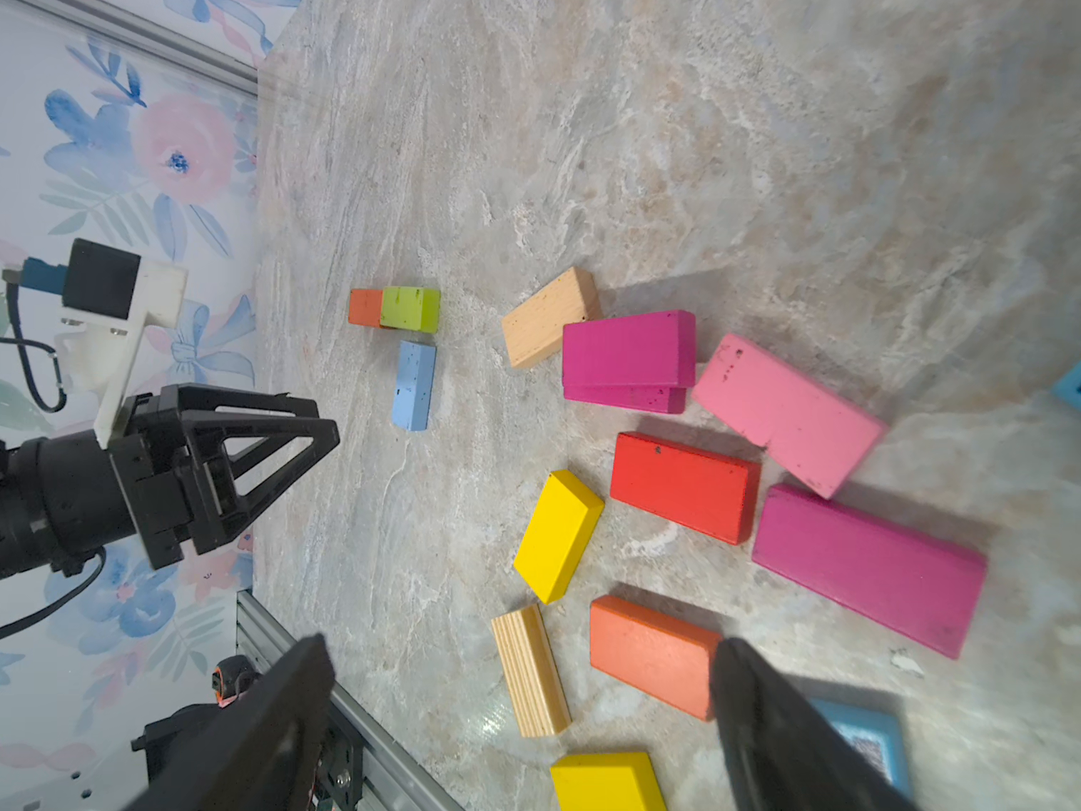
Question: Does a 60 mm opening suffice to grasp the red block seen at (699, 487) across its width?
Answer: Yep

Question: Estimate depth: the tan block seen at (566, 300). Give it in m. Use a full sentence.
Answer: The estimated depth of the tan block seen at (566, 300) from the camera is 0.251 m.

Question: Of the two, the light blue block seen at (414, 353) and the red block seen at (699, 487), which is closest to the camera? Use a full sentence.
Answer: Measured from the camera, the closer of the light blue block seen at (414, 353) and the red block seen at (699, 487) is the red block.

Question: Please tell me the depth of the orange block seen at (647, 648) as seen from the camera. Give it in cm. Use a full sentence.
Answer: The distance from the camera to the orange block seen at (647, 648) is 21.4 cm.

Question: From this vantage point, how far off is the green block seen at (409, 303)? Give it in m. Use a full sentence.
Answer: In camera coordinates, the green block seen at (409, 303) has a depth of 0.358 m.

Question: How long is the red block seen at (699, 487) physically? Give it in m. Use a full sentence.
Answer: Lengthwise, the red block seen at (699, 487) comes in at around 0.062 m.

